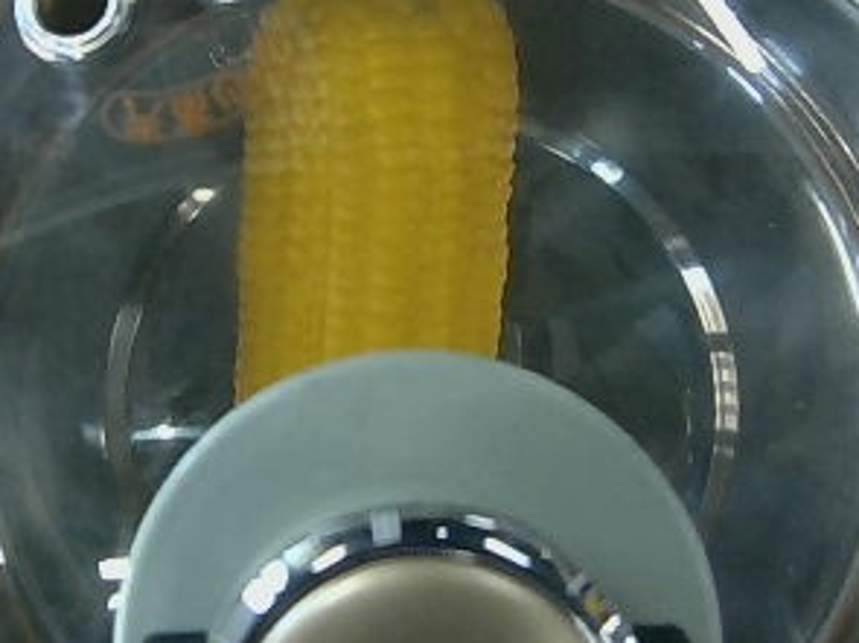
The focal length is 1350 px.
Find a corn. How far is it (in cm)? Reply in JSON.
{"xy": [382, 62], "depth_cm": 22.7}
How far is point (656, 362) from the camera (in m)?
0.280
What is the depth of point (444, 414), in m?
0.158
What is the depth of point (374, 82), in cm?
22.8
